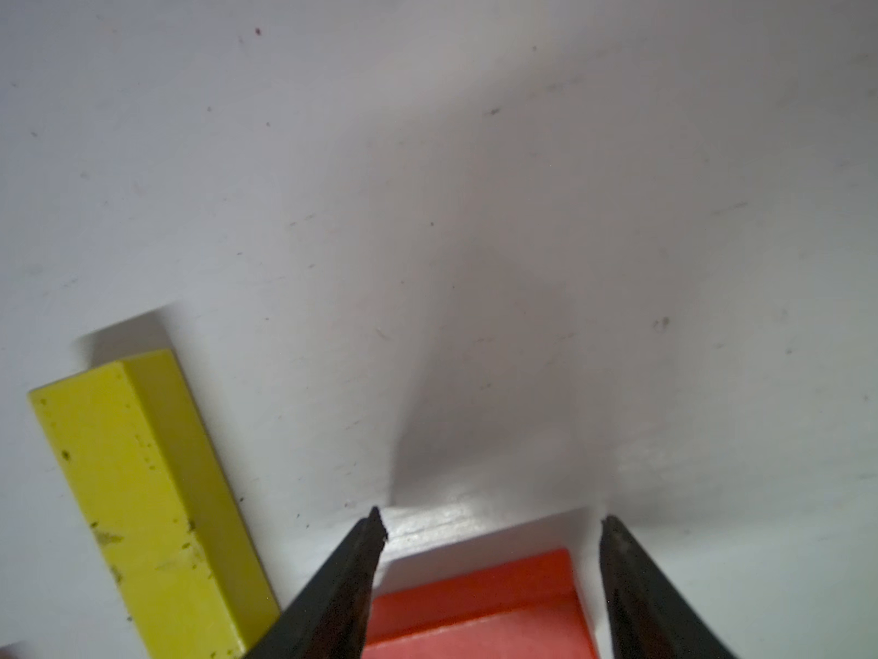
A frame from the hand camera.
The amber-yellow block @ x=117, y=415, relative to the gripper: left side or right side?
Left
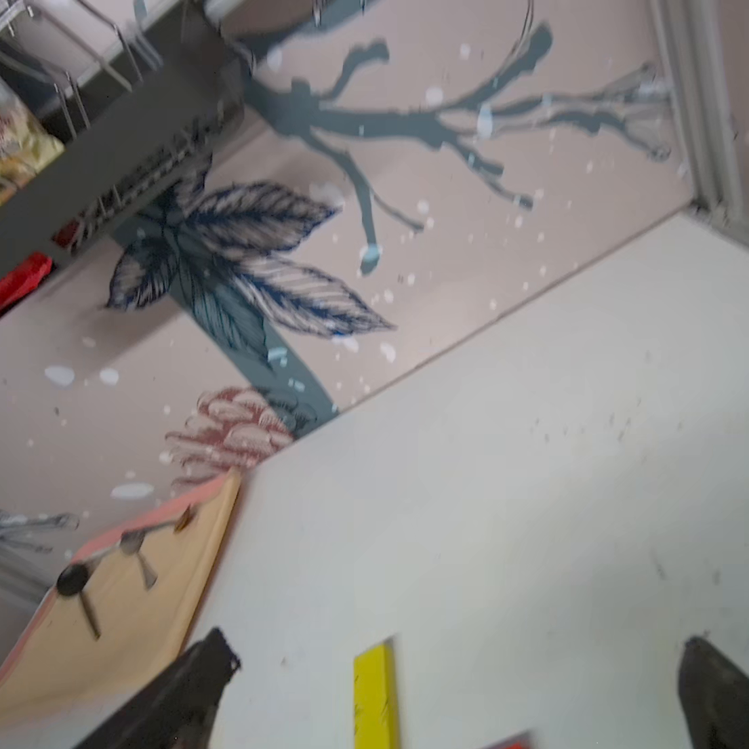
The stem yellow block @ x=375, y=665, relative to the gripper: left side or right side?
Left
